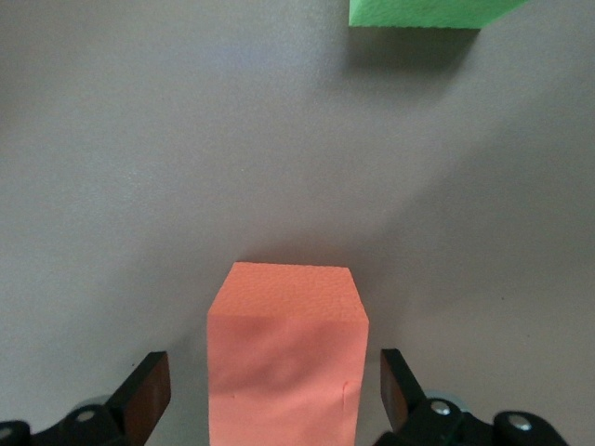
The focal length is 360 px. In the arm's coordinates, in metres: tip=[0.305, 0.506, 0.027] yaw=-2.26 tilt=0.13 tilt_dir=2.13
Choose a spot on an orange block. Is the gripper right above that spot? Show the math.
Orange block: at (284, 357)
Where the gripper would land: (276, 355)
Offset right in the image ≈ 0.007 m
Offset up in the image ≈ 0.024 m
Image right, in the arm's axes = (cos(yaw), sin(yaw)) = (cos(-2.26), sin(-2.26)) = (-0.636, -0.772)
Image up, in the arm's axes = (-sin(yaw), cos(yaw)) = (0.772, -0.636)
Move = offset right * image right + offset up * image up = 0.007 * (-0.636, -0.772) + 0.024 * (0.772, -0.636) = (0.014, -0.021) m
New position = tip + move = (0.305, 0.506) + (0.014, -0.021) = (0.319, 0.485) m
Distance to move = sqrt(0.014^2 + (-0.021)^2) = 0.025 m
Lined up (within 0.02 m)? 0.025 >= 0.02, so no
